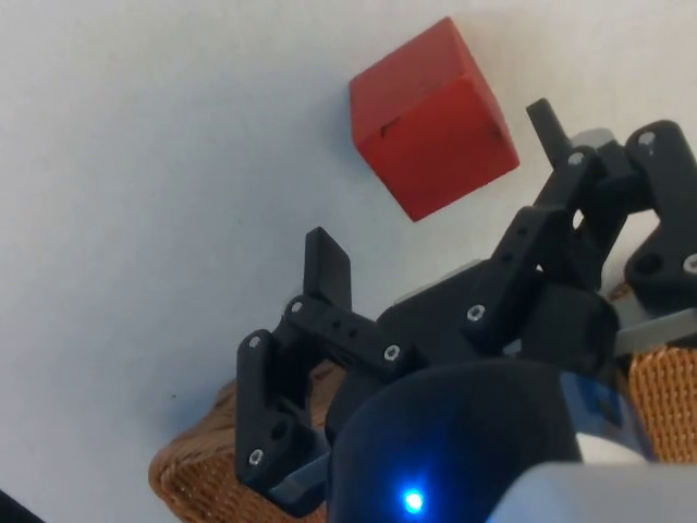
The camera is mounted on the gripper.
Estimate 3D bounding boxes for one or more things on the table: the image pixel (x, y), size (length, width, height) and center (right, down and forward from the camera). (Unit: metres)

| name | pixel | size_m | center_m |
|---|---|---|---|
| red cube | [426, 119] | [0.050, 0.048, 0.052] | [0.034, -0.060, 0.272] |

